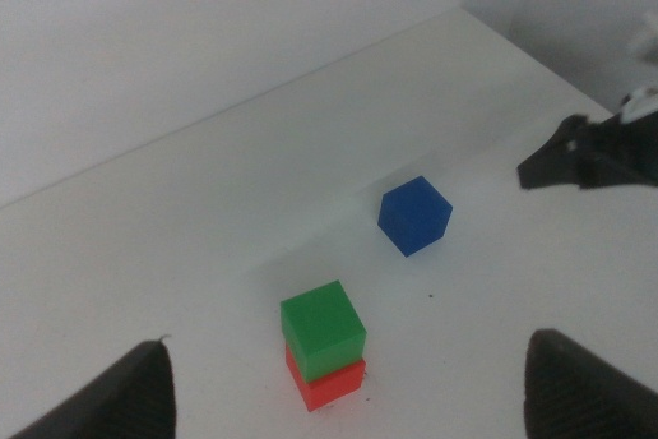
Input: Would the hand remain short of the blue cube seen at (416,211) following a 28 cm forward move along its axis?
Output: Yes.
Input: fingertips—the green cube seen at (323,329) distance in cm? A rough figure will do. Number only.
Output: 30
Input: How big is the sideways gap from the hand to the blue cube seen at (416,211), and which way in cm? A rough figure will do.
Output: right 8
